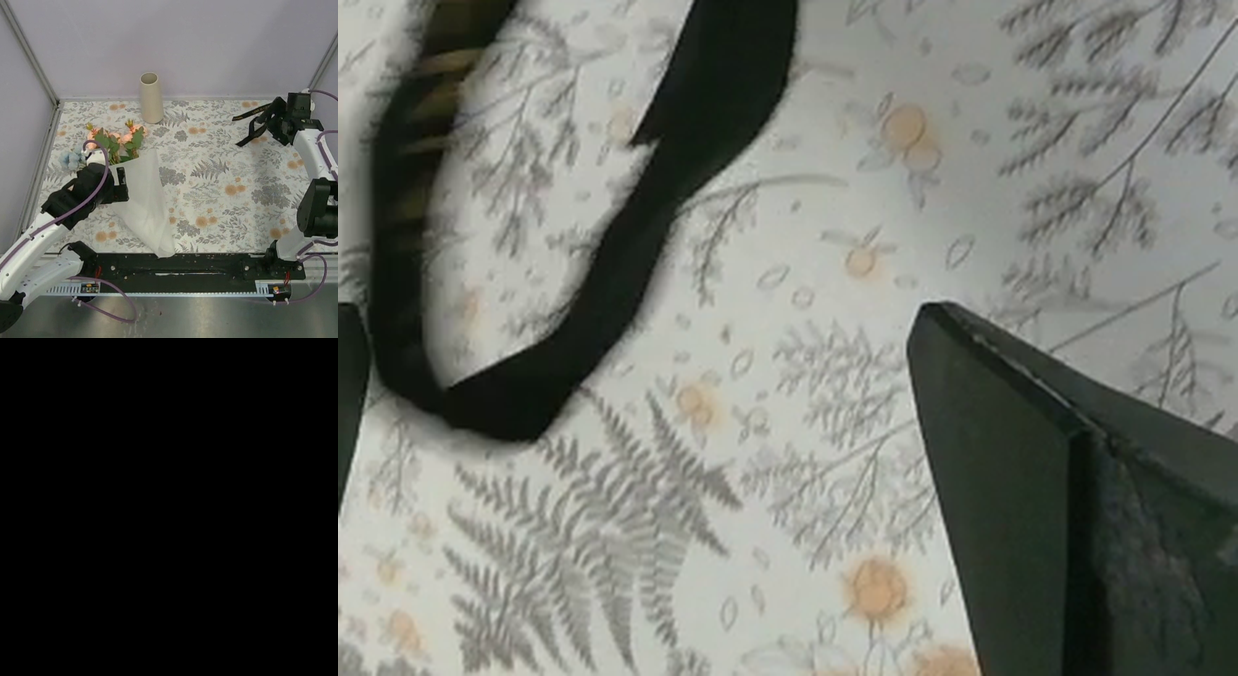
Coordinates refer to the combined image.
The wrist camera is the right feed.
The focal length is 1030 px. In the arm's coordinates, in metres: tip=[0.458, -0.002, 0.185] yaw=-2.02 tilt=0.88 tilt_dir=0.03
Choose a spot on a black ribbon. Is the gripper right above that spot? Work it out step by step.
Black ribbon: at (712, 58)
Where the gripper would land: (928, 201)
Error right in the image ~ -0.066 m
Error up in the image ~ 0.041 m
Image right, in the arm's axes = (cos(yaw), sin(yaw)) = (cos(-2.02), sin(-2.02)) = (-0.434, -0.901)
Image up, in the arm's axes = (-sin(yaw), cos(yaw)) = (0.901, -0.434)
Move = error right * image right + error up * image up = -0.066 * (-0.434, -0.901) + 0.041 * (0.901, -0.434) = (0.066, 0.042) m
Target = tip + move = (0.458, -0.002) + (0.066, 0.042) = (0.524, 0.040) m
Length of the move = sqrt(0.066**2 + 0.042**2) = 0.078 m
Lined up (within 0.02 m)? 0.078 >= 0.02, so no
